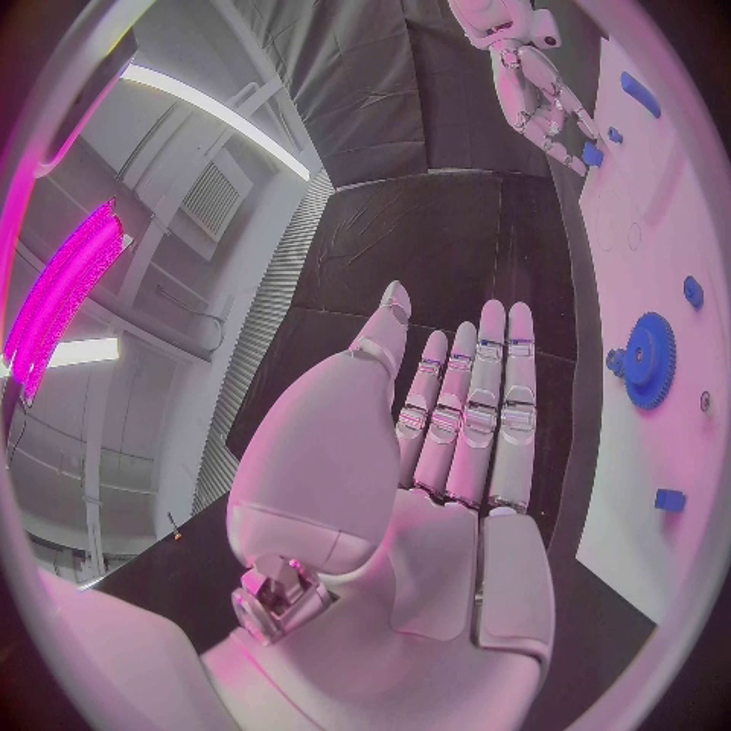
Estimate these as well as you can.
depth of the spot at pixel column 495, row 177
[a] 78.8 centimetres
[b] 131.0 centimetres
[a] 78.8 centimetres
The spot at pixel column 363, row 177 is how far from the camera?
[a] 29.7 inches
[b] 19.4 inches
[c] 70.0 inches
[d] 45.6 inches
[d] 45.6 inches
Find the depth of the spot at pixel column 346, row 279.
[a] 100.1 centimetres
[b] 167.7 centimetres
[a] 100.1 centimetres
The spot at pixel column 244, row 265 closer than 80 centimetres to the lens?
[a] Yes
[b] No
[b] No
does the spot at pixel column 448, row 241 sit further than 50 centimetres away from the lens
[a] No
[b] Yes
[b] Yes
